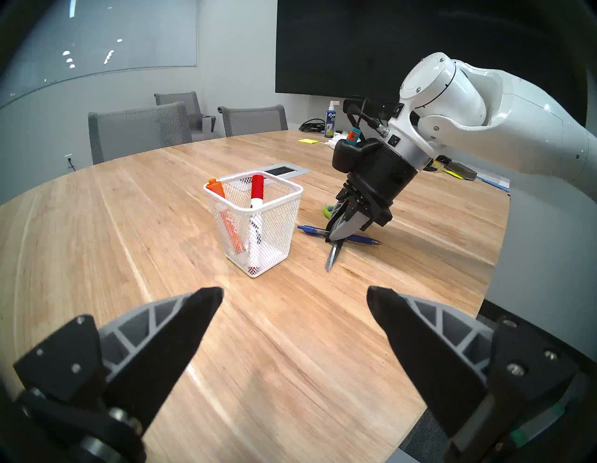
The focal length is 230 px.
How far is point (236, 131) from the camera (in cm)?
116.1
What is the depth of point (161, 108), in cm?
95.3
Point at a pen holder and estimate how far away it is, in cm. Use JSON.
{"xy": [258, 226], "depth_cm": 24.7}
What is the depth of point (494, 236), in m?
0.431
